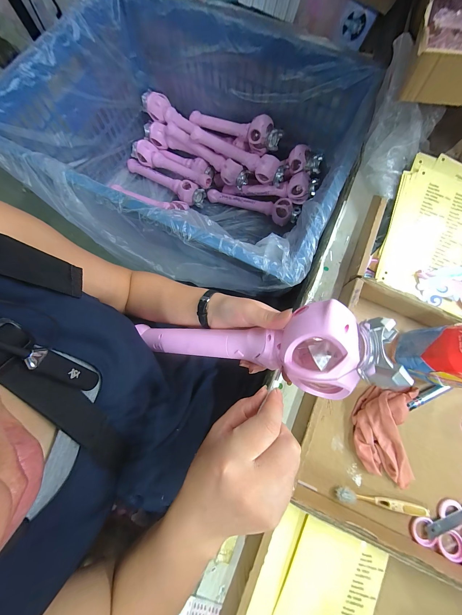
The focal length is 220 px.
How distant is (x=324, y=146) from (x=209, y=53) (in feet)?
1.415

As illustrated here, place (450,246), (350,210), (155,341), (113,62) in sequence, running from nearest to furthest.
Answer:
(155,341) < (450,246) < (350,210) < (113,62)

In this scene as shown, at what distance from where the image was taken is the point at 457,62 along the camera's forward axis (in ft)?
0.957

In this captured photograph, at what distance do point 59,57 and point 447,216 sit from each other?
95.1cm

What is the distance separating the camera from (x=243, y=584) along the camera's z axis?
0.279 m

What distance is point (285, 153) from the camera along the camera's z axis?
796 millimetres

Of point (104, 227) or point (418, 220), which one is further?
point (104, 227)

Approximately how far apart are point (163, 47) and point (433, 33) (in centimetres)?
74.2

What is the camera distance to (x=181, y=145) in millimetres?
843

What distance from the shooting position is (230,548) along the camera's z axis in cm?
32.3

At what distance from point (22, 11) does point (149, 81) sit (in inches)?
16.86

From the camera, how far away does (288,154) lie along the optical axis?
0.795m

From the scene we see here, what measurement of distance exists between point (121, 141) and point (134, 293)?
0.805m

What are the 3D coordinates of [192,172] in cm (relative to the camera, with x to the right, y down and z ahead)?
(-14.6, -51.2, 83.5)

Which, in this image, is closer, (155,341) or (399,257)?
(155,341)

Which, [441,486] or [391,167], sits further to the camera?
[391,167]

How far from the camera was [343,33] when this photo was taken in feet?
1.856

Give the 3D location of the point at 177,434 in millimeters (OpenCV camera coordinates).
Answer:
(-97, 231, 400)

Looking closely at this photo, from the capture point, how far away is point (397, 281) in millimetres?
387

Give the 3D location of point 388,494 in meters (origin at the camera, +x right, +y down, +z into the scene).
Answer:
(0.242, 0.287, 0.339)

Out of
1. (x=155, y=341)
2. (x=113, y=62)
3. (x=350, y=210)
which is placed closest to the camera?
(x=155, y=341)

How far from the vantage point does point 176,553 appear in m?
0.187

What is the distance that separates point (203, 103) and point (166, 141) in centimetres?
18.4
